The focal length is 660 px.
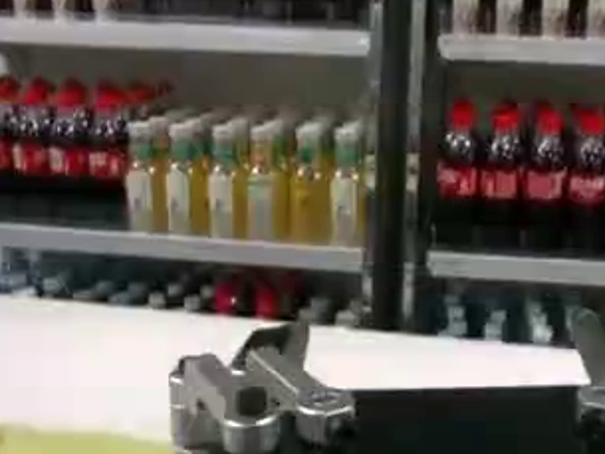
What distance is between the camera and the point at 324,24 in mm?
1123

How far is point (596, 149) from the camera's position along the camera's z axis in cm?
101.0

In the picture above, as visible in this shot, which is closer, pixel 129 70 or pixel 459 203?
pixel 459 203

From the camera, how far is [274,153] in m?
1.17

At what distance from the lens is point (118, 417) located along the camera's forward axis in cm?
47.3

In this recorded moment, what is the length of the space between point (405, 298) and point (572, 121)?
0.41m

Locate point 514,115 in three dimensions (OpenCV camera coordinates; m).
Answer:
(0.355, -0.186, 1.052)

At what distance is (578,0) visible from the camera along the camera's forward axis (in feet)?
3.32

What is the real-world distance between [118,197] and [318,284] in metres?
0.41

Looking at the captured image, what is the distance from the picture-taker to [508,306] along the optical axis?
1.24 metres

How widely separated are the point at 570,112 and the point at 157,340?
0.78 m

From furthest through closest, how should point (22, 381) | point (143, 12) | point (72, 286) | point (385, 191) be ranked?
1. point (72, 286)
2. point (143, 12)
3. point (385, 191)
4. point (22, 381)

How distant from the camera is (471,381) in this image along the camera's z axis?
50.1cm

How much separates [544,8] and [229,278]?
0.77 metres

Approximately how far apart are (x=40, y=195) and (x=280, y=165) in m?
0.44

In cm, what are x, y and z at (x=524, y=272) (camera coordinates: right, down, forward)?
(36.3, 7.6, 103.6)

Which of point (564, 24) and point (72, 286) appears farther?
point (72, 286)

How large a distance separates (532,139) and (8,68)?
1188 mm

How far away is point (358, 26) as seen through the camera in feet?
3.60

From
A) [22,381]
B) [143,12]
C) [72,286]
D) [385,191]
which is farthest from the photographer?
[72,286]

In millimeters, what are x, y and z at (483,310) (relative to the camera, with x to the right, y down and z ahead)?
(351, 162, 1247)

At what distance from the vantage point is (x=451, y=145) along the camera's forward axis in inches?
41.95

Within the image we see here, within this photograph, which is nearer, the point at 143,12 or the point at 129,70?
the point at 143,12
